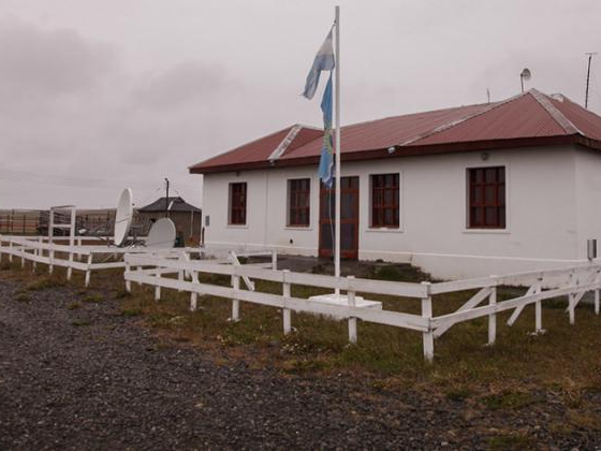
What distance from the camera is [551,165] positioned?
440 inches

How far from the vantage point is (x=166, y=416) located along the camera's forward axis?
436 cm

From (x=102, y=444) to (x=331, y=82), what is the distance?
22.4ft

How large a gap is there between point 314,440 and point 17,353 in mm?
4150

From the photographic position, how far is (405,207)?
528 inches

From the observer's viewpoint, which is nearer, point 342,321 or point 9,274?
point 342,321

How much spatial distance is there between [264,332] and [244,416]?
125 inches

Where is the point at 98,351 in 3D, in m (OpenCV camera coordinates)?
(-2.45, 1.54, 6.51)

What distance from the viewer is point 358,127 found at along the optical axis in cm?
1866

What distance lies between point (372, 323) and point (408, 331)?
31.7 inches

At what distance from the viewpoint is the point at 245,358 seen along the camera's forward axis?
6288 mm

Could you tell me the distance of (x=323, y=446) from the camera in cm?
379

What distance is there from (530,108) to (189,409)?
12051 millimetres

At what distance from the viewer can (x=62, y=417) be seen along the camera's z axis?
14.1 ft

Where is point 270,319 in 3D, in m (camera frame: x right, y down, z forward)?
(-0.47, 1.51, 8.44)

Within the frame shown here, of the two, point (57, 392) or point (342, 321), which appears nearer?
point (57, 392)

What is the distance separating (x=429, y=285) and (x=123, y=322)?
5.03 m

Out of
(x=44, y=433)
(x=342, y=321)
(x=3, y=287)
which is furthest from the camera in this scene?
(x=3, y=287)

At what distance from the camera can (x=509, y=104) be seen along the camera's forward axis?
564 inches

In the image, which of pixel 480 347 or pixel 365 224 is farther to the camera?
pixel 365 224

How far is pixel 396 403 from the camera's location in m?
4.68

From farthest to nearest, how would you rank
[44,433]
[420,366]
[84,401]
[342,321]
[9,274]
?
[9,274] > [342,321] > [420,366] > [84,401] > [44,433]

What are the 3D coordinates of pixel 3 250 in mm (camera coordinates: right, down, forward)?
(-9617, 817, 17546)
